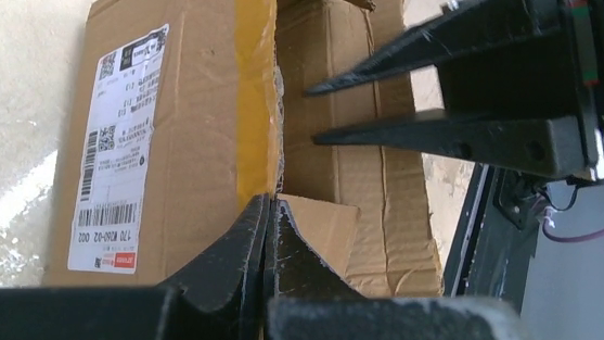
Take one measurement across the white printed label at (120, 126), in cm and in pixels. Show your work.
Actual span ≈ 12.3 cm
Opposite edges: (101, 270), (132, 41)
Span in the image = √((132 - 101)² + (270 - 41)²) = 231 px
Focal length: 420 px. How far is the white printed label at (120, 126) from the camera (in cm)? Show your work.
Depth = focal length × actual span / span in the image = 420 × 12.3 / 231 = 22.4 cm
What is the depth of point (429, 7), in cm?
64.2
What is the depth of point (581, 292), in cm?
68.4
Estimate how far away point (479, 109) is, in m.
0.198
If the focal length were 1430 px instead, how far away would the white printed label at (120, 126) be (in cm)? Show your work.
Depth = focal length × actual span / span in the image = 1430 × 12.3 / 231 = 76.1 cm
